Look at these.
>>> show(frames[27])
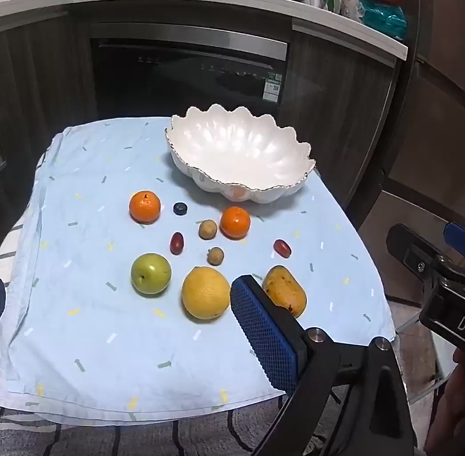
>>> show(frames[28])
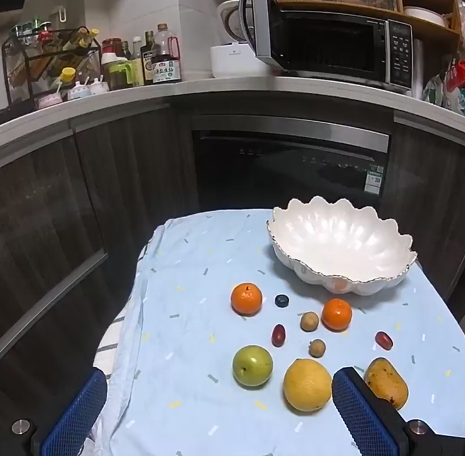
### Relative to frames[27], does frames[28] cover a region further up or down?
up

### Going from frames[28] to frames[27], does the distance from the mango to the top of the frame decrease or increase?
decrease

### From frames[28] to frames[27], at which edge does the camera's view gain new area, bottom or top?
bottom

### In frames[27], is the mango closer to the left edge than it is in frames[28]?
yes

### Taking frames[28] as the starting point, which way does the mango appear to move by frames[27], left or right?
left

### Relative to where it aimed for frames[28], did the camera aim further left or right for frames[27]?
right

